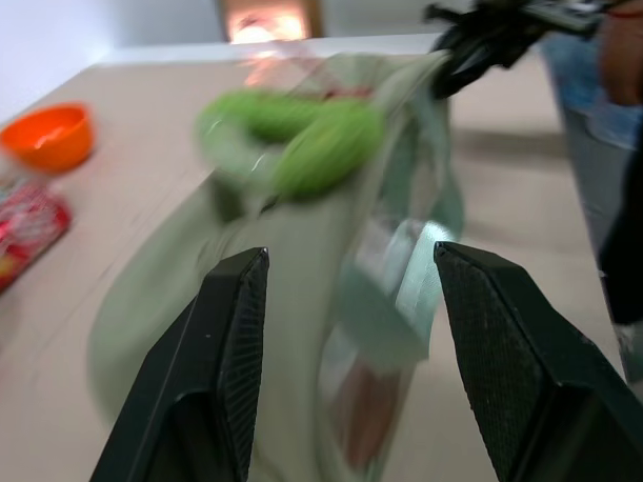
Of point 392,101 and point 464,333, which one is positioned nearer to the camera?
point 464,333

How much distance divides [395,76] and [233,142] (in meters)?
0.113

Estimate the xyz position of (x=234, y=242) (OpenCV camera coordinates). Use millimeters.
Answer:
(-30, 0, 140)

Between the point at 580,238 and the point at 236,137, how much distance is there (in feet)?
0.942

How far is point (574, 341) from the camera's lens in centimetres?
6.2

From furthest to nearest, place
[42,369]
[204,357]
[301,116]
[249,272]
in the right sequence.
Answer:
[42,369] → [301,116] → [249,272] → [204,357]

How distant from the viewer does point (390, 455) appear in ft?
0.734

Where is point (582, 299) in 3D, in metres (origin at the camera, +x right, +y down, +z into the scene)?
(0.176, 0.039, 0.281)

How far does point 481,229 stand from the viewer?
1.108 ft

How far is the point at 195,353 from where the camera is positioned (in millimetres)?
63

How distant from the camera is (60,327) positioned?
0.322m

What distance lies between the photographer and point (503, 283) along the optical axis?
74 millimetres

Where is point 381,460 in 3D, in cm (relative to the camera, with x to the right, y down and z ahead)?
(3.2, 11.7, 22.1)

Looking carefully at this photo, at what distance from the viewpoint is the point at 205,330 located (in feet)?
0.218

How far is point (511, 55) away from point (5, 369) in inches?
16.65

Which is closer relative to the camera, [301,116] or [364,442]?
[301,116]

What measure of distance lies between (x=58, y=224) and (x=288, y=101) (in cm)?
32.3

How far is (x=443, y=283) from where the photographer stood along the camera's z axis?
0.101 meters

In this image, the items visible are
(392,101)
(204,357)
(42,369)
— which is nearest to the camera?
(204,357)

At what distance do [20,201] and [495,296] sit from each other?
423mm

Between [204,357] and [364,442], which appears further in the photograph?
[364,442]

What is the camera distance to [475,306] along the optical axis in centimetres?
7.8

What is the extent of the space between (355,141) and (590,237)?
26.9 cm
